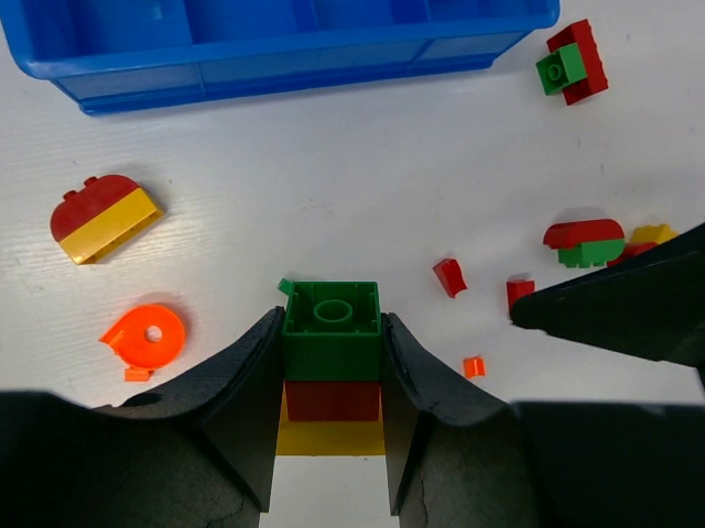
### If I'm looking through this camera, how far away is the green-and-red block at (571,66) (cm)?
37.0 centimeters

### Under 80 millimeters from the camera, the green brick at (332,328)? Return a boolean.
false

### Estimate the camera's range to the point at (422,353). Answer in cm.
10.3 centimeters

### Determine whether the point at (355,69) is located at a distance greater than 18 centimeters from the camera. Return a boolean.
true

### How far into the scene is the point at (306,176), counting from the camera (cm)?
35.0 centimeters

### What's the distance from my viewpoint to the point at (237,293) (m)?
0.340 meters

